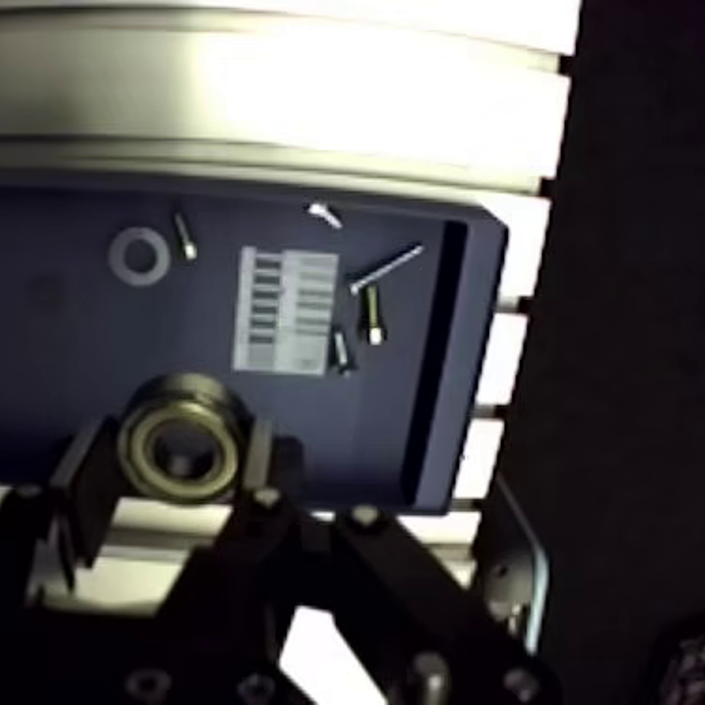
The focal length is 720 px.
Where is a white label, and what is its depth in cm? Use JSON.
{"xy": [287, 280], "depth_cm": 26.9}
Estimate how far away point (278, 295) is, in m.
0.272
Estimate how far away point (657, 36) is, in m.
1.096
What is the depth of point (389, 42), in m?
0.243
